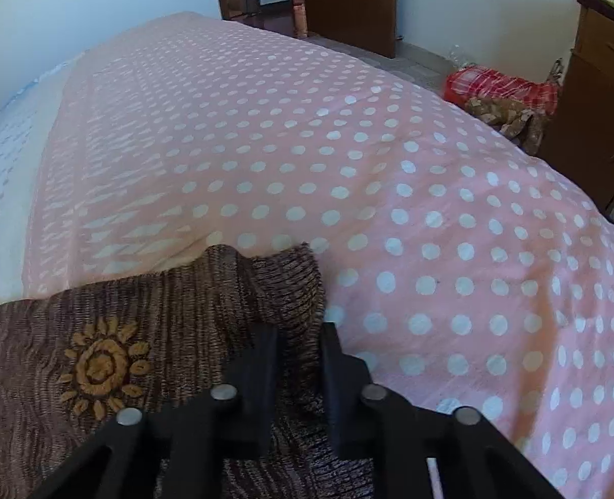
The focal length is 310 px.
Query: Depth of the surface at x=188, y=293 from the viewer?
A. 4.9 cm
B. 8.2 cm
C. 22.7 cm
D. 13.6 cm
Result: D
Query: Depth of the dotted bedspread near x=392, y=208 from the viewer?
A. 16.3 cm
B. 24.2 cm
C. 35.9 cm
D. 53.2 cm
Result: A
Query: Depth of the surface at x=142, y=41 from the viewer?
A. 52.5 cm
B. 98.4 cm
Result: A
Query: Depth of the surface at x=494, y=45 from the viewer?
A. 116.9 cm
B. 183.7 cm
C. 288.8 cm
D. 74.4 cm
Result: A
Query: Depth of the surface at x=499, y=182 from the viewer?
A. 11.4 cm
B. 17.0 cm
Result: B
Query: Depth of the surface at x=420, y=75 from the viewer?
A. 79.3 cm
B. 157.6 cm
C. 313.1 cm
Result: B
